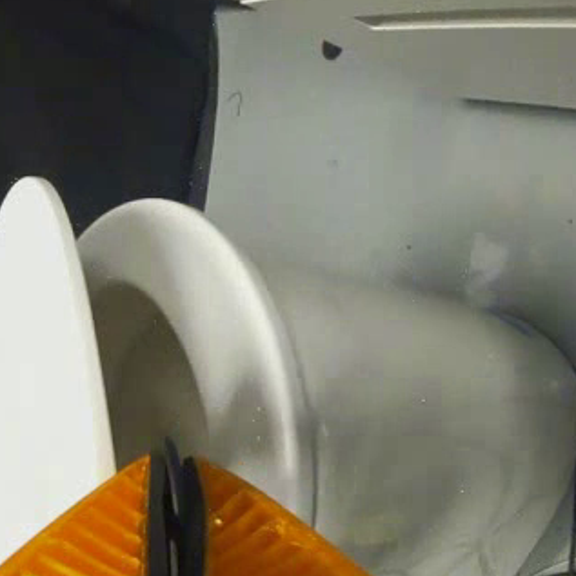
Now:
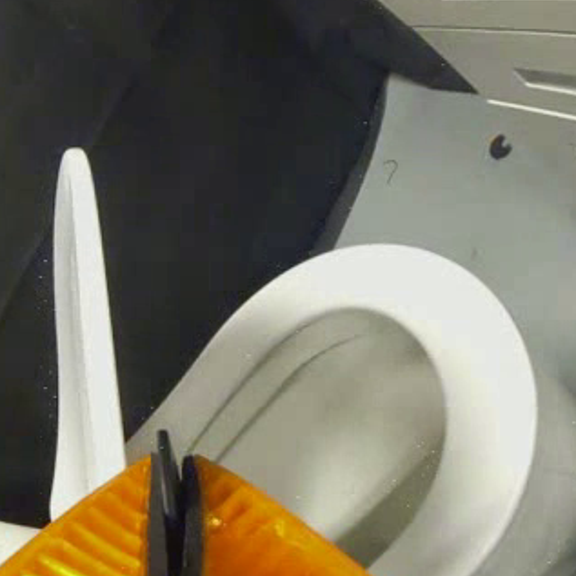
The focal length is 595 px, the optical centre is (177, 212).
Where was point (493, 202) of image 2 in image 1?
[341, 106]
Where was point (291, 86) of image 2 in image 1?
[104, 56]
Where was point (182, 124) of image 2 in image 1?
[3, 126]
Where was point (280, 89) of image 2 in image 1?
[93, 62]
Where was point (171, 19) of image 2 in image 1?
out of view
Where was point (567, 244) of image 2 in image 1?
[430, 133]
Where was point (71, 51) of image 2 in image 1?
out of view
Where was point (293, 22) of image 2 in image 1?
out of view
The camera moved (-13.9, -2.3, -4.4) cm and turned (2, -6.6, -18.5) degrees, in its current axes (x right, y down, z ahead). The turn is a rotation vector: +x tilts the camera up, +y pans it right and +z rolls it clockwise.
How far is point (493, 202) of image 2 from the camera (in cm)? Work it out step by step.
Match in image 1: (341, 106)
Lens distortion: too large to triangulate
Depth by eye ≈ 93.2 cm
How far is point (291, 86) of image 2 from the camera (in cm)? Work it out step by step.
Match in image 1: (104, 56)
Lens distortion: too large to triangulate
Depth by eye ≈ 120.7 cm
